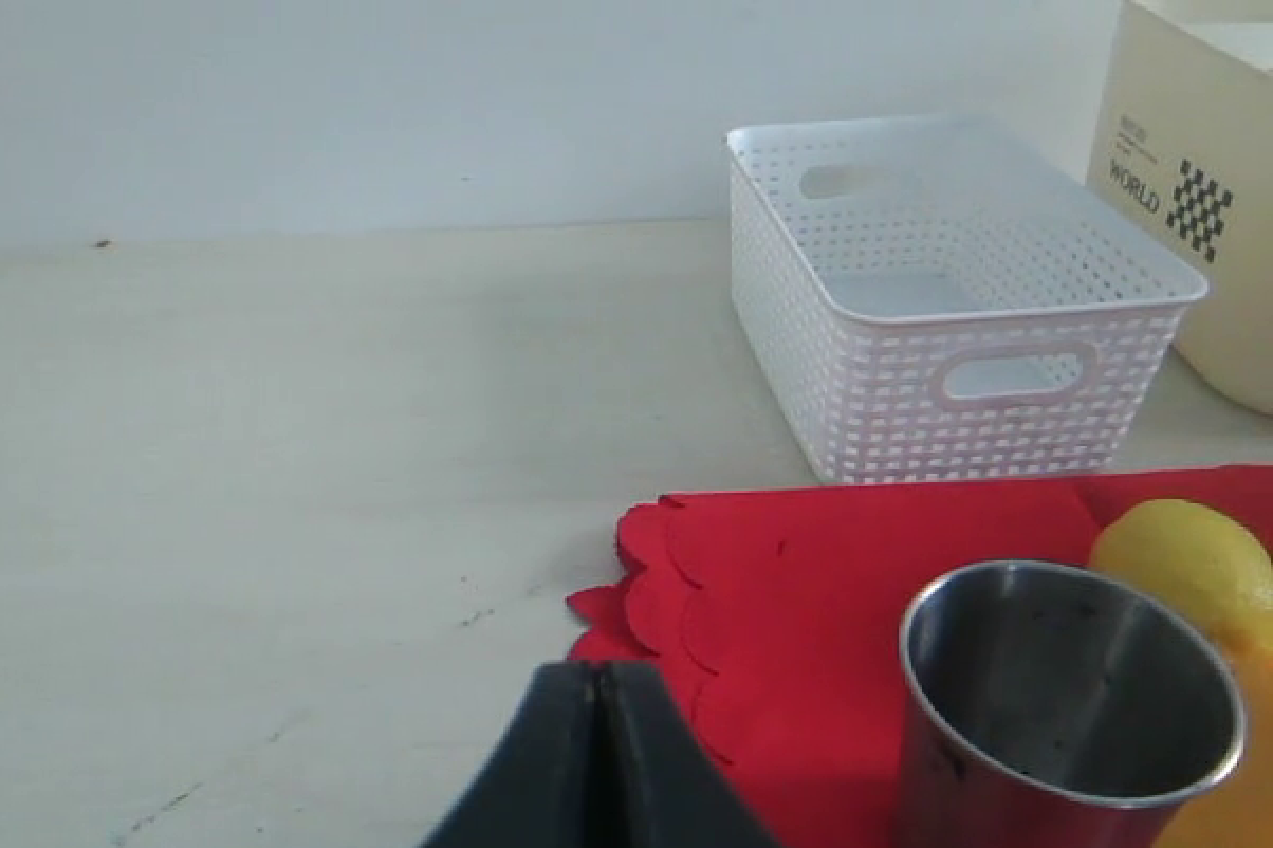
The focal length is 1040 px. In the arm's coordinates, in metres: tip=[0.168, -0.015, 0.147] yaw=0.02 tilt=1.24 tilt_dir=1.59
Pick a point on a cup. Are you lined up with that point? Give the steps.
Cup: pixel (1073, 709)
Going straight down, the gripper lands: below the picture
Error right in the picture ~ 0.128 m
Error up in the picture ~ 0.107 m
Picture right, in the arm's axes = (cos(yaw), sin(yaw)) = (cos(0.02), sin(0.02)) = (1.000, 0.020)
Picture up, in the arm's axes = (-sin(yaw), cos(yaw)) = (-0.020, 1.000)
Move = error right * picture right + error up * picture up = 0.128 * (1.000, 0.020) + 0.107 * (-0.020, 1.000) = (0.126, 0.110) m
Target = tip + move = (0.168, -0.015) + (0.126, 0.110) = (0.294, 0.095) m
Length of the move = sqrt(0.126**2 + 0.110**2) = 0.167 m
Lined up (within 0.02 m)? 0.167 >= 0.02, so no
